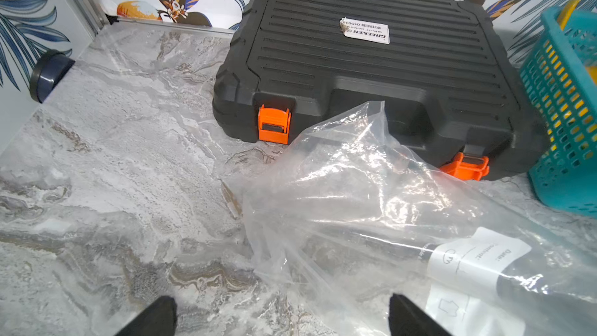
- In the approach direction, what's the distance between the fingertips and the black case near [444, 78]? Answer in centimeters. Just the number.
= 22.5
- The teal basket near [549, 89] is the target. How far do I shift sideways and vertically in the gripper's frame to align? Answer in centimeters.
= 33.5 right / 5.8 up
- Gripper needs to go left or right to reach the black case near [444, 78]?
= right
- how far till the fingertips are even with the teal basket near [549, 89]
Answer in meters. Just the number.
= 0.237
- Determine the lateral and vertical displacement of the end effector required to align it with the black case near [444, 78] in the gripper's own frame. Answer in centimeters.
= 19.1 right / 7.1 up
